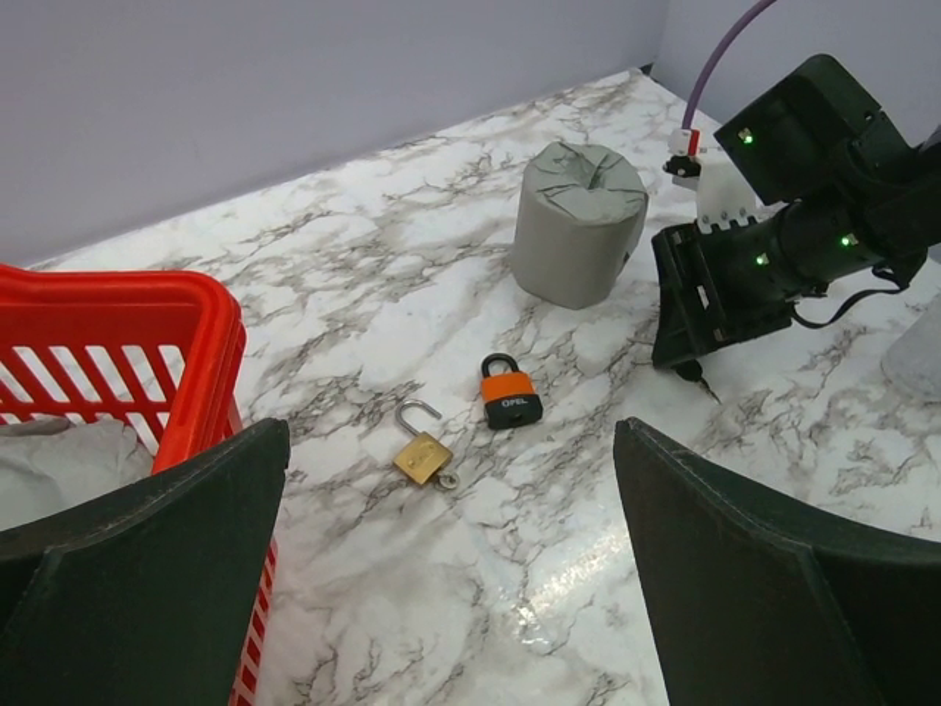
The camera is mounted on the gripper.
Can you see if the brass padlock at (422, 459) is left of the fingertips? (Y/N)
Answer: Y
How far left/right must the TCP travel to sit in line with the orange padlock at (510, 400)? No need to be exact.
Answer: Right: 4 cm
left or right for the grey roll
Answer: Right
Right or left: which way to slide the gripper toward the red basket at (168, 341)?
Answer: Left
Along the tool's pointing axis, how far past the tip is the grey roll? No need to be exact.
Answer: 33 cm
